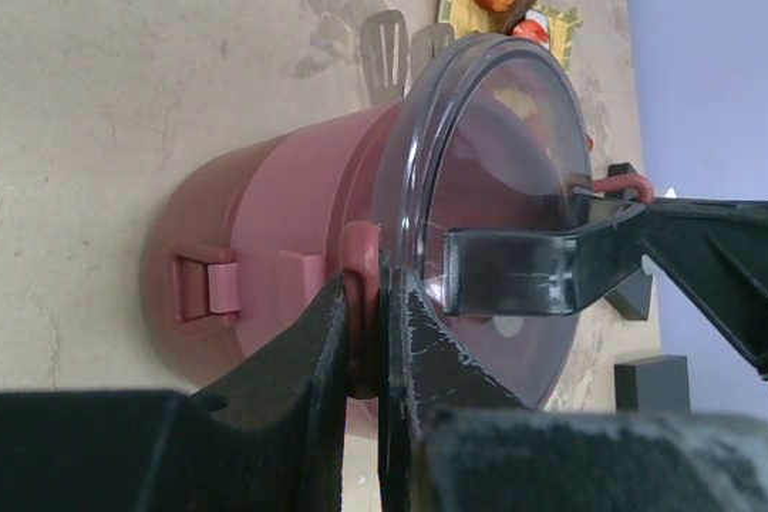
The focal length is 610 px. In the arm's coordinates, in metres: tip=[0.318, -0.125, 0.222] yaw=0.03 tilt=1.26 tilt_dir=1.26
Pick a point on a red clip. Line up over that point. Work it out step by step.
Red clip: pixel (363, 256)
Where the gripper would land: (71, 306)
Error right in the image ≈ -0.010 m (measured in the arm's xy plane; from this camera angle, the point appears right of the landing spot)
Error up in the image ≈ 0.003 m
Image right, in the arm's axes = (cos(yaw), sin(yaw)) = (cos(0.03), sin(0.03)) = (1.000, 0.030)
Image up, in the arm's axes = (-sin(yaw), cos(yaw)) = (-0.030, 1.000)
Move = error right × image right + error up × image up = -0.010 × (1.000, 0.030) + 0.003 × (-0.030, 1.000) = (-0.010, 0.003) m
New position = tip + move = (0.318, -0.125) + (-0.010, 0.003) = (0.308, -0.122) m
Distance to move = √((-0.010)² + 0.003²) = 0.010 m
Lined up before the move (within 0.02 m)? 0.010 < 0.02, so yes
